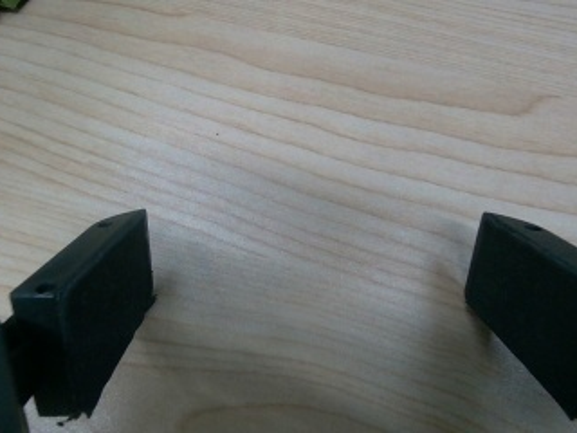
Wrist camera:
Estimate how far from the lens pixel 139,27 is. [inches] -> The depth of pixel 139,27 is 5.8 inches.
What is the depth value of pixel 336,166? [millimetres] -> The range from the camera to pixel 336,166 is 120 millimetres.
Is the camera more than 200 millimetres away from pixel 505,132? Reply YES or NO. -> NO
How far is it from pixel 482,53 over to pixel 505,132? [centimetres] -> A straight line from pixel 482,53 to pixel 505,132 would be 3.6 centimetres long.
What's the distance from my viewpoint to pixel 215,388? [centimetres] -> Looking through the camera, pixel 215,388 is about 9.0 centimetres away.
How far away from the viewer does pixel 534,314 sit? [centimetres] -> Pixel 534,314 appears at a camera distance of 7.4 centimetres.
